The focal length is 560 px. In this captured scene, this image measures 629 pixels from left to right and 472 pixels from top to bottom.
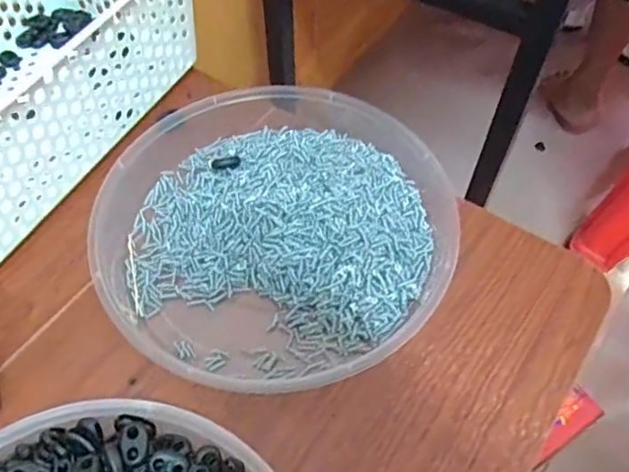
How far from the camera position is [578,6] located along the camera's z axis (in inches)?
52.31

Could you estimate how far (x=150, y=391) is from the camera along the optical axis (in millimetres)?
334

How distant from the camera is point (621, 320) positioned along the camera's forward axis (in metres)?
1.004

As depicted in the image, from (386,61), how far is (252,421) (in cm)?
100.3

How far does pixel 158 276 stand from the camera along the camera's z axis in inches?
14.75

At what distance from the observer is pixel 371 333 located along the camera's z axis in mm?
351

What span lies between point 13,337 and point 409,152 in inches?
11.63

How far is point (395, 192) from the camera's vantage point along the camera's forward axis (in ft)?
1.304

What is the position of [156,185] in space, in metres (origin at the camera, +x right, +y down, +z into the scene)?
(-0.119, -0.038, 0.419)

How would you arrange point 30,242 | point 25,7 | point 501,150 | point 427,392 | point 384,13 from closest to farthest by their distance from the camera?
point 427,392 < point 30,242 < point 25,7 < point 501,150 < point 384,13

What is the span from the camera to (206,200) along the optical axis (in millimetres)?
396

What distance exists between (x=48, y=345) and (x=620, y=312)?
954mm

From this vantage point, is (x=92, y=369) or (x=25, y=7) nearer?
(x=92, y=369)

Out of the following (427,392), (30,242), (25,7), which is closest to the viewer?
(427,392)

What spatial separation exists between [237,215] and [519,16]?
0.394 meters

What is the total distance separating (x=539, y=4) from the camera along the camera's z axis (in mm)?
567

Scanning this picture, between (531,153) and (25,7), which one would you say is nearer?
(25,7)

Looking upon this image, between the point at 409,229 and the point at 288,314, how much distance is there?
0.327 feet

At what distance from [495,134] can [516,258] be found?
0.346 metres

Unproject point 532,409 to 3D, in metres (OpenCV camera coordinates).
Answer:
(0.126, 0.101, 0.337)

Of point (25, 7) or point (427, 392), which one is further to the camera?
point (25, 7)

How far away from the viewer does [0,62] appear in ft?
1.632

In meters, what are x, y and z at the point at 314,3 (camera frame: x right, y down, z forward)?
(-0.001, -0.429, 1.042)
